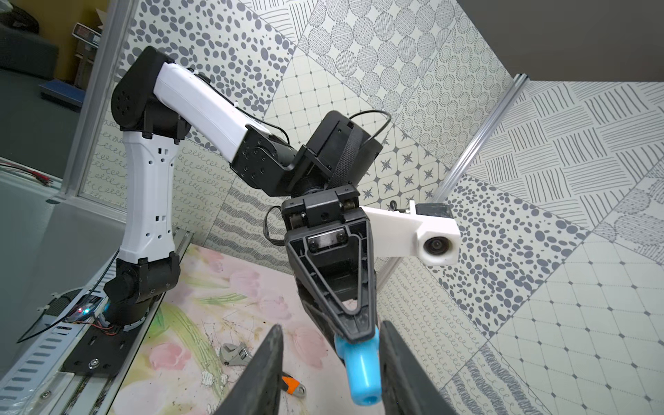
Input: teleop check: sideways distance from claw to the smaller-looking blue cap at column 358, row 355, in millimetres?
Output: 15 millimetres right.
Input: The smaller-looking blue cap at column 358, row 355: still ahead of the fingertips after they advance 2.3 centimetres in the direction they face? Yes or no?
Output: No.
